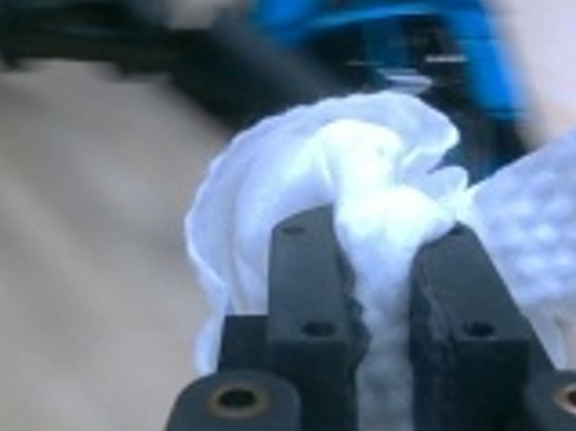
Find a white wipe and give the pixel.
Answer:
(349, 182)

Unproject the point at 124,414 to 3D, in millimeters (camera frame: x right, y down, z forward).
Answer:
(-36, 44, 173)

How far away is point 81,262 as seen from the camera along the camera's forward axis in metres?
0.201

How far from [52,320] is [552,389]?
0.148m

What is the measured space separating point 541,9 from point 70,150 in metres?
0.147

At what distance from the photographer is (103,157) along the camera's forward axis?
22.4 cm

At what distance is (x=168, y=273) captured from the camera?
0.195 m

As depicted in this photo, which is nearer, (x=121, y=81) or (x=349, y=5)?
(x=349, y=5)

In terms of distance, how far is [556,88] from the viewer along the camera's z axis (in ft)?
0.718

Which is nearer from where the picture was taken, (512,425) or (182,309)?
(512,425)

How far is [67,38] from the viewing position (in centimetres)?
13.6

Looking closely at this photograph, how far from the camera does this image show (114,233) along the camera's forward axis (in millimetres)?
206

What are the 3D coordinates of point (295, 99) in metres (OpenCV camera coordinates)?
(0.001, -0.022, 0.149)

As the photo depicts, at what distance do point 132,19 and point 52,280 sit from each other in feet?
0.279

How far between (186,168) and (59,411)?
0.242ft

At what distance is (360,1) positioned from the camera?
0.214m

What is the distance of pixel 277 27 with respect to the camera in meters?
0.211

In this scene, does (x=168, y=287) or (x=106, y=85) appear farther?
(x=106, y=85)
